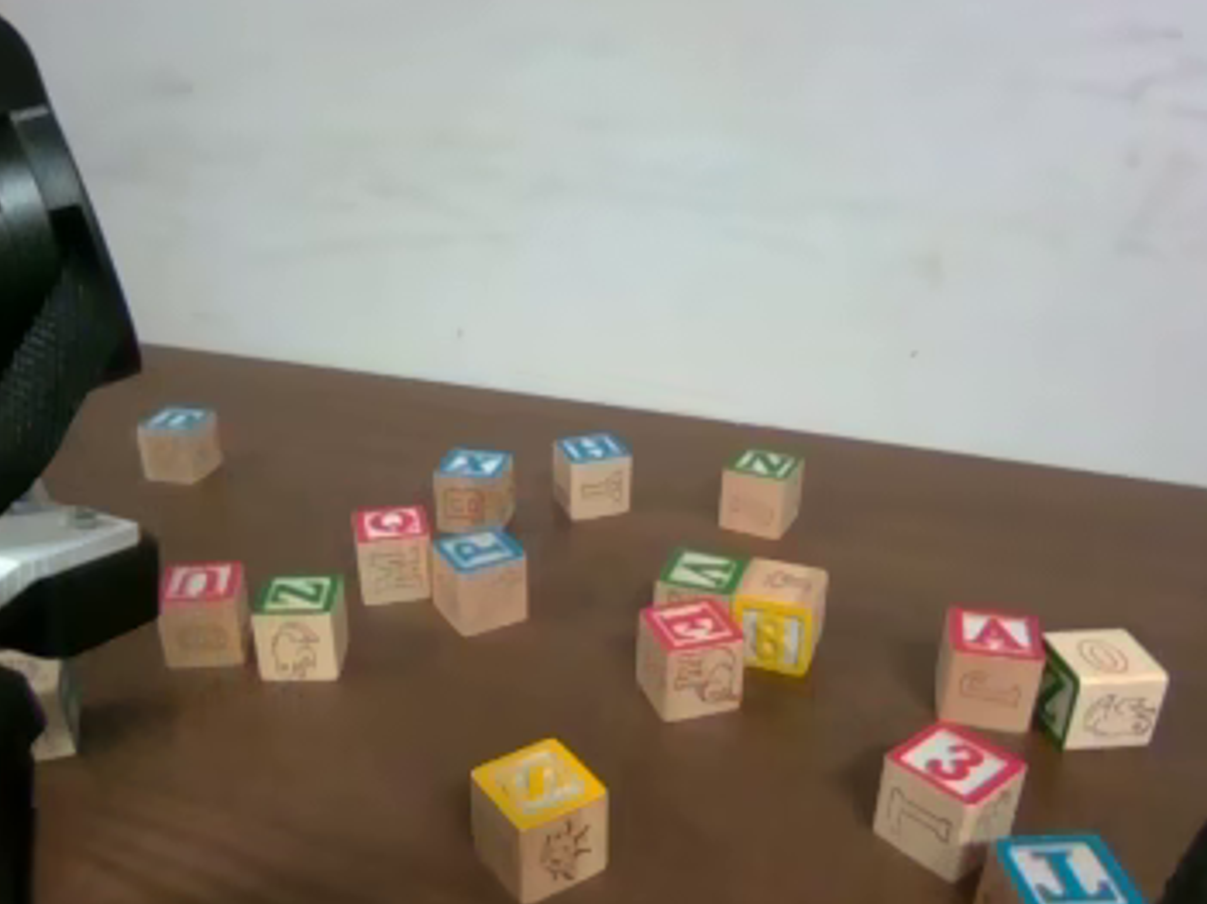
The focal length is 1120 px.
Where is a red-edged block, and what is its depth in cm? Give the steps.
Pixel: (954, 781)
Edges: (917, 860), (974, 739)
Span in the image = √((974 - 917)² + (860 - 739)²) = 134 px
Real span ≈ 4.0 cm
Depth = focal length · real span / span in the image = 1120 · 4.0 / 134 = 33.4 cm
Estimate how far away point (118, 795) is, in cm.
37.4
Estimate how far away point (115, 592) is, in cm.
26.7
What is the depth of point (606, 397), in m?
0.67
